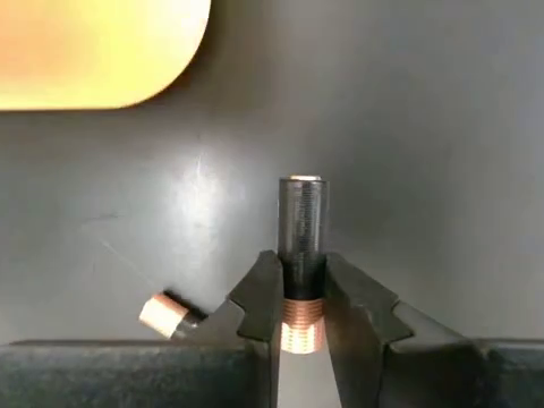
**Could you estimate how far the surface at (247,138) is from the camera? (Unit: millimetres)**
163 mm

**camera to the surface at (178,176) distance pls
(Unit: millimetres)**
166 mm

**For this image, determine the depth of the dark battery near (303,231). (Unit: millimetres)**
93 mm

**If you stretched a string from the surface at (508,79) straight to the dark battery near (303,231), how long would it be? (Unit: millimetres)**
122 mm

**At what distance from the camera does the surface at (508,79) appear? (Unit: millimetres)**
152 mm

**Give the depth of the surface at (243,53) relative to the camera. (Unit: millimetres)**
161 mm

